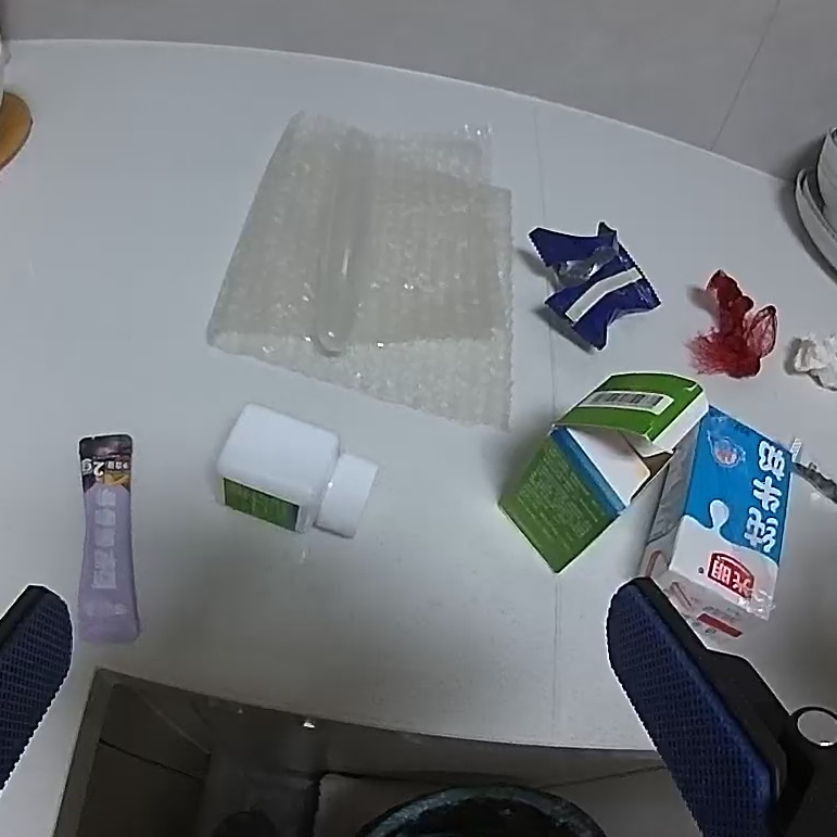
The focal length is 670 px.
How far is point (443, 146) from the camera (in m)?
0.478
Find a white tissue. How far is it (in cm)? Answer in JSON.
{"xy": [833, 363], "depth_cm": 38.0}
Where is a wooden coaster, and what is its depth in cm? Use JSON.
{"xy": [7, 137], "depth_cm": 46.2}
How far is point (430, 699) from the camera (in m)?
0.270
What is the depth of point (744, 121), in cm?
52.2
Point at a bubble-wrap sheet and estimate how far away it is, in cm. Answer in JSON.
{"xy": [429, 343], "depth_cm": 37.9}
